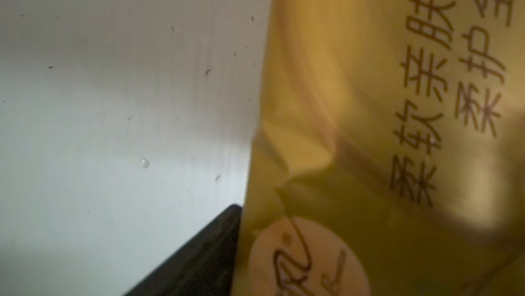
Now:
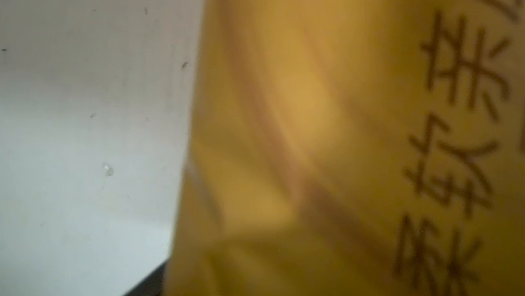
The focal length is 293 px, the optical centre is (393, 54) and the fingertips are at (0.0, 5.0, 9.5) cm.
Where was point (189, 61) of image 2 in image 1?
[213, 69]
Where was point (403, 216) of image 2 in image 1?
[393, 155]
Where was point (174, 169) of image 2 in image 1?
[200, 158]
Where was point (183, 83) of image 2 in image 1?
[208, 86]
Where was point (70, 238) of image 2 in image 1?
[114, 222]
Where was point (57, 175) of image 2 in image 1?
[101, 170]
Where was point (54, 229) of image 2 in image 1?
[100, 215]
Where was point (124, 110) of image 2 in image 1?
[155, 112]
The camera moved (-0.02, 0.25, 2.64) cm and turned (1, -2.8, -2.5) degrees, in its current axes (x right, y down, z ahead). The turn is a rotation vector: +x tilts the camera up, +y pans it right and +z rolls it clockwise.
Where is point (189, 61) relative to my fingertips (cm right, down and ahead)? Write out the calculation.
In image 1: (213, 69)
Lens distortion: small
Corrected for the turn = (213, 69) rotated by (-1, 2.8, 2.5) degrees = (231, 66)
Shift in x = 231 - 189 = 42 px
Pixels from centre = 231 - 393 = -162 px
Depth = (focal length × move right - pixels from centre × move ahead) / shift = (293 × (-0.02) - (-162) × 2.64) / 42 = (-5.86 - (-427.68)) / 42 = 421.82 / 42 = 10.0 cm
Right of the camera = (x - centre x) × depth / focal length = (189 - 393) × 10.0 / 293 = -7.0 cm
Down from the camera = (y - centre y) × depth / focal length = (61 - 54) × 10.0 / 293 = 0.2 cm
From the fingertips = (right, down, depth) - fingertips = (-7.0, 0.2, 10.0) - (0.0, 5.0, 9.5) = (-7.0, -4.8, 0.5) cm
Would closing now pinch that exact spot? no
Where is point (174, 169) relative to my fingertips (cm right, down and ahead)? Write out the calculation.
In image 1: (200, 158)
Lens distortion: small
Corrected for the turn = (200, 158) rotated by (-1, 2.8, 2.5) degrees = (215, 152)
Shift in x = 215 - 174 = 41 px
Pixels from centre = 215 - 393 = -178 px
Depth = (focal length × move right - pixels from centre × move ahead) / shift = (293 × (-0.02) - (-178) × 2.64) / 41 = (-5.86 - (-469.92)) / 41 = 464.06 / 41 = 11.3 cm
Right of the camera ≈ -8.4 cm
Down from the camera ≈ 4.2 cm
From the fingertips = (right, down, depth) - fingertips = (-8.4, 4.2, 11.3) - (0.0, 5.0, 9.5) = (-8.4, -0.8, 1.8) cm
Would closing now pinch that exact spot? no
